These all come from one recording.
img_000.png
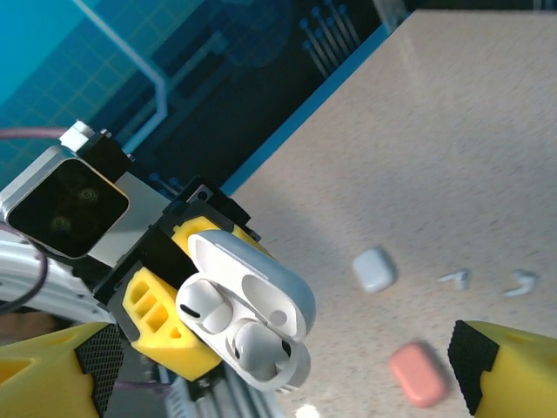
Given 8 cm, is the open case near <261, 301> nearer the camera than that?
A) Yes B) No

B

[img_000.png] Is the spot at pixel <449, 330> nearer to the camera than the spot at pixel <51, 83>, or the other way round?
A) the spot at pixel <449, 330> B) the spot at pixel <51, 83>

A

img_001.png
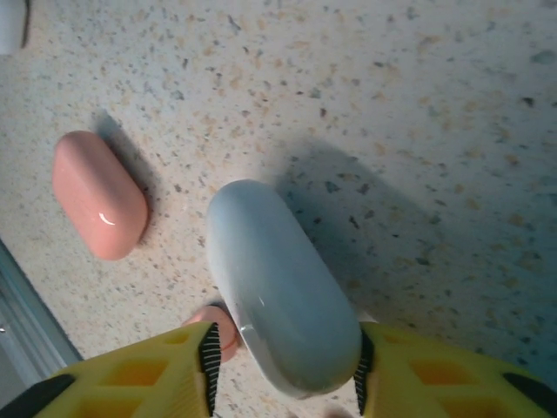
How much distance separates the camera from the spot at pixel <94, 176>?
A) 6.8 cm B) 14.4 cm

B

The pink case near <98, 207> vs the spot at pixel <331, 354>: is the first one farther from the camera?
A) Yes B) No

A

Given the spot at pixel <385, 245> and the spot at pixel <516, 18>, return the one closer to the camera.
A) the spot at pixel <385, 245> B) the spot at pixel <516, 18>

B

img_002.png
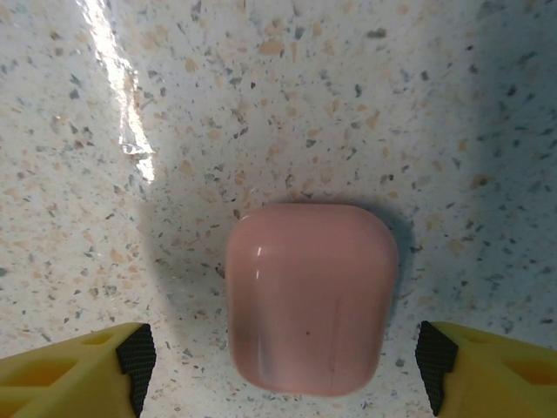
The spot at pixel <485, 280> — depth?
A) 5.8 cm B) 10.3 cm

B

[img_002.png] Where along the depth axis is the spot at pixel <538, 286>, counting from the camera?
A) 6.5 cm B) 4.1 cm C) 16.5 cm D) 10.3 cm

D

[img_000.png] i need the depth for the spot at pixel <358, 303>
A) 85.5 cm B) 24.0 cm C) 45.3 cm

C

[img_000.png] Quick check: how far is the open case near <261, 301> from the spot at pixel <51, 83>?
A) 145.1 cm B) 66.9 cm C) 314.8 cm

B

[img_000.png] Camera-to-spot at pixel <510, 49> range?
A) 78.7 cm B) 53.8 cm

B

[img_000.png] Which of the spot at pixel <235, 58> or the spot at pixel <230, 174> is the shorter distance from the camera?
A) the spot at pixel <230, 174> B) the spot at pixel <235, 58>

B

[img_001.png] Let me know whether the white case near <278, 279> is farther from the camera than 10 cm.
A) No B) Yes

A

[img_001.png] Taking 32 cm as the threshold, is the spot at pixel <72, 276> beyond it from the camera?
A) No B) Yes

A

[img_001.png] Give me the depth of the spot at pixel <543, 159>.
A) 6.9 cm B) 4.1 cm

A

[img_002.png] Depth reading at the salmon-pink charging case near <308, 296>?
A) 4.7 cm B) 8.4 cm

B

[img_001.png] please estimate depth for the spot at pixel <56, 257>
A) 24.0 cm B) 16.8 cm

A

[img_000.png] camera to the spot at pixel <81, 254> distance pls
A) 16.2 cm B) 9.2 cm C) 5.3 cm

A

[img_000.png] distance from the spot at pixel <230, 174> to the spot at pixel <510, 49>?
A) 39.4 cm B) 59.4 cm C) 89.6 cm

B

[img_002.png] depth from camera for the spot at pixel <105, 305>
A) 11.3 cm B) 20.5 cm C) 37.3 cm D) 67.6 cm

A

